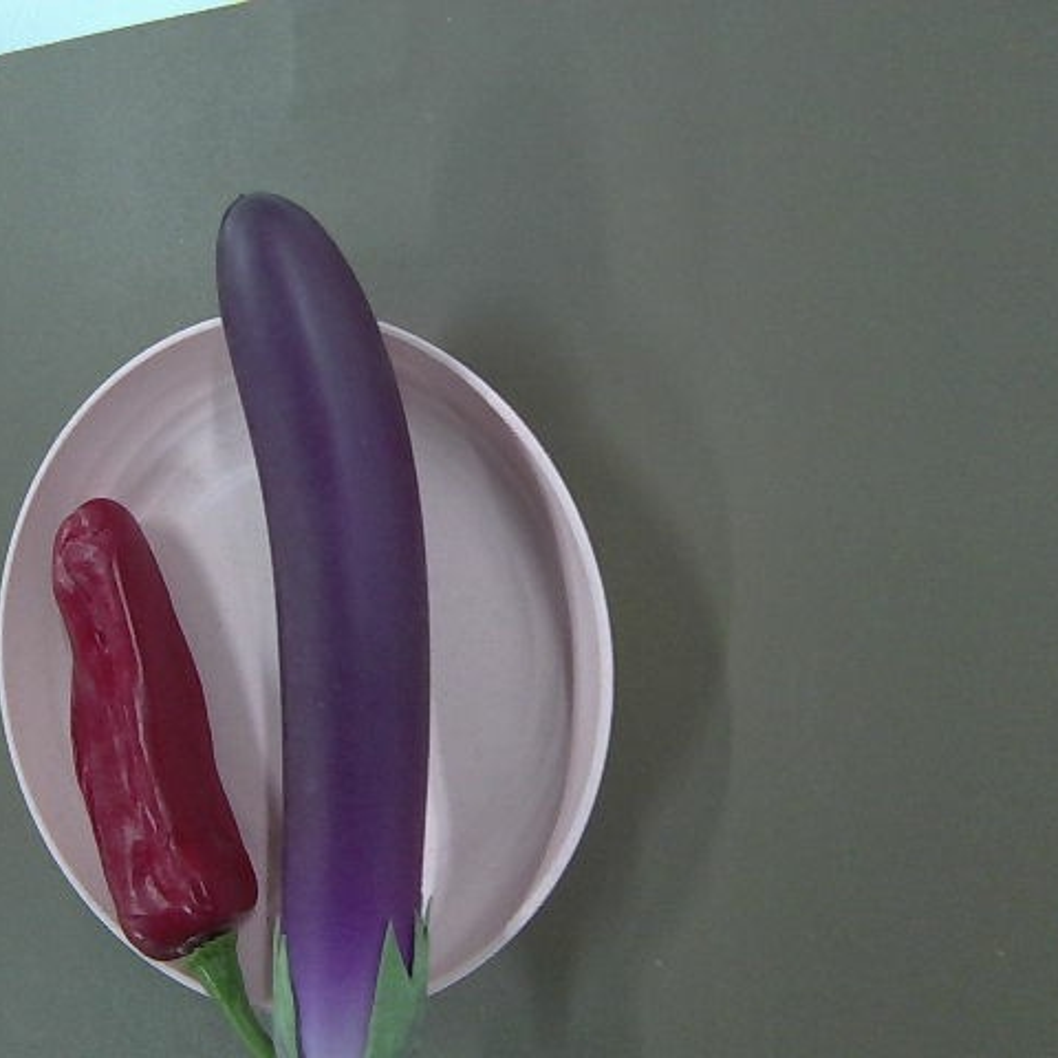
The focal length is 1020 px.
Prompt: When a scanner sweeps this picture from top to bottom, does it reach the long purple eggplant earlier than the dark red chili located at (x=179, y=876)?
Response: yes

Prompt: To slip past the long purple eggplant without contact, should the gripper travel along the left or right part of the frame?
Response: right

Prompt: Moving the long purple eggplant the least distance sideways to touch a side border, which border, right or left, would it touch?
Response: left

